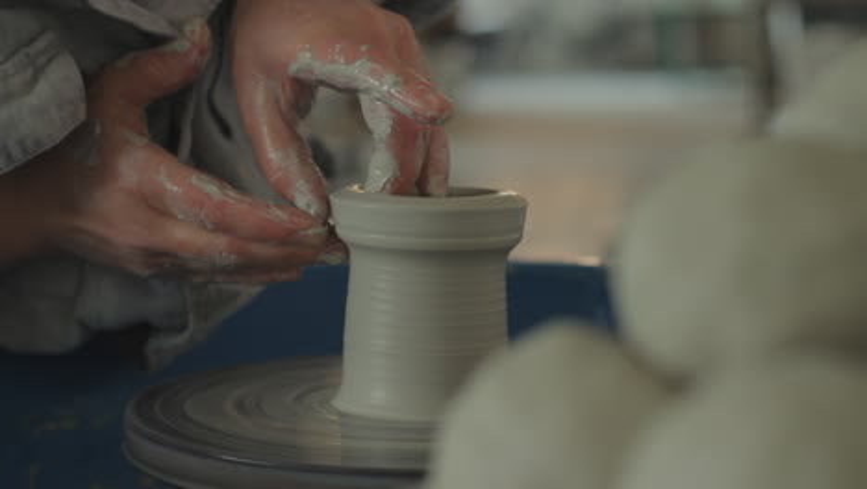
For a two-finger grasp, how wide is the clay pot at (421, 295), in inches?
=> 3.5in
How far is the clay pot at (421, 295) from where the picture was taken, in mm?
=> 1097mm
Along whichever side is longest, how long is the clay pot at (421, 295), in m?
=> 0.130m
